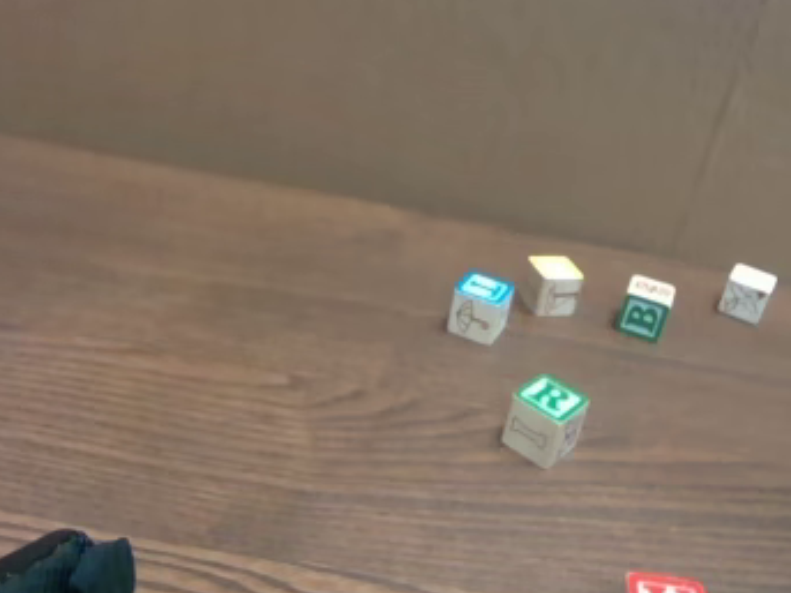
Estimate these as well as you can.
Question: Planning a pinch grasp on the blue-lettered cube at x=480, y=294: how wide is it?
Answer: 1.4 in

